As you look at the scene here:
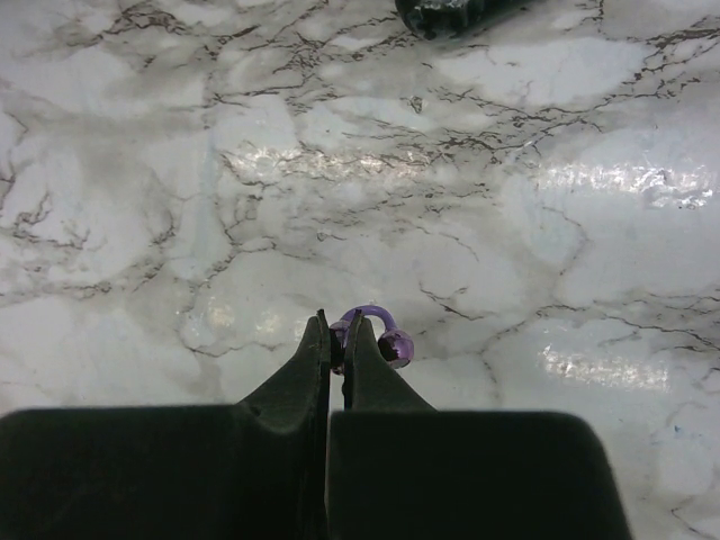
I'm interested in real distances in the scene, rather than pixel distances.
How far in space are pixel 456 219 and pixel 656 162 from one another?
0.255 ft

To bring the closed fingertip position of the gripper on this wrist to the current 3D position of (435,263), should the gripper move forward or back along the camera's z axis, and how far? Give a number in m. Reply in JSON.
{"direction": "forward", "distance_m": 0.042}

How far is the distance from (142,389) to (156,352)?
24mm

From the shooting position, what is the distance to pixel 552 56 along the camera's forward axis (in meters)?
0.17

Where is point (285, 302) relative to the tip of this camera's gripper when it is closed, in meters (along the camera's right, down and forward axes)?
(-0.031, -0.006, 0.061)

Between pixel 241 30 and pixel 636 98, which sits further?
pixel 241 30

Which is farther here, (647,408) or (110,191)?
(110,191)

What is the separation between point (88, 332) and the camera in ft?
0.79

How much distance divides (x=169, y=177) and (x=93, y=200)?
48 millimetres

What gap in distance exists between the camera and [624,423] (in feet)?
0.59

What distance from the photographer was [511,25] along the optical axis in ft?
0.56

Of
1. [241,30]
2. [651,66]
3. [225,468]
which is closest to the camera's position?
[225,468]

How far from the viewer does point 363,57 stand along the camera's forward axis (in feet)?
0.61

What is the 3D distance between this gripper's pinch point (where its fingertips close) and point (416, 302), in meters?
0.06

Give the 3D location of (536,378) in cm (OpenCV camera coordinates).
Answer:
(7.4, 4.5, 18.7)

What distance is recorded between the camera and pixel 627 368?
0.583 ft

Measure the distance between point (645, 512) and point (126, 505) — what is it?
0.22 meters

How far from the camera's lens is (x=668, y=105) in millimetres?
162

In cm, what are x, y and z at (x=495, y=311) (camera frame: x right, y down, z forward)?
(5.6, 1.6, 18.7)

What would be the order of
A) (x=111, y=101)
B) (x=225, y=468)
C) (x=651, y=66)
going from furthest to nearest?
(x=111, y=101), (x=651, y=66), (x=225, y=468)

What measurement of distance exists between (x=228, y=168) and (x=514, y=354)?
0.15 meters

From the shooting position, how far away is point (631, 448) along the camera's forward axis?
18.1cm

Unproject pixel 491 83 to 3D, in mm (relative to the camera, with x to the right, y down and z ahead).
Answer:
(51, -76, 176)

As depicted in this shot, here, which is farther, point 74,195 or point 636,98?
point 74,195

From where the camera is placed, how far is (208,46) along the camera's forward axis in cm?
20.3

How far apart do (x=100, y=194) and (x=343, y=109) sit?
13.6cm

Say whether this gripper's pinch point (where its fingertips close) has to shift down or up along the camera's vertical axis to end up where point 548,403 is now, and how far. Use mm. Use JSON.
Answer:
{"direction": "down", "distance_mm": 36}
